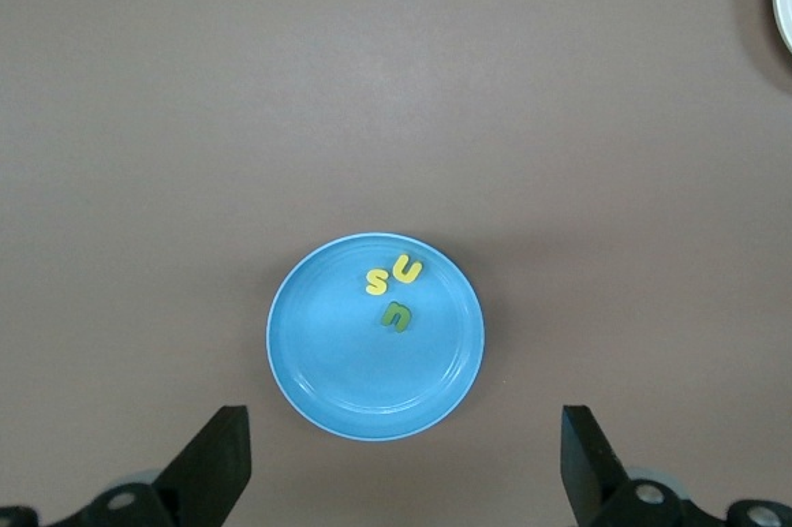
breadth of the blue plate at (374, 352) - 19.7 centimetres
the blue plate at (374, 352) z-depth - 50.3 centimetres
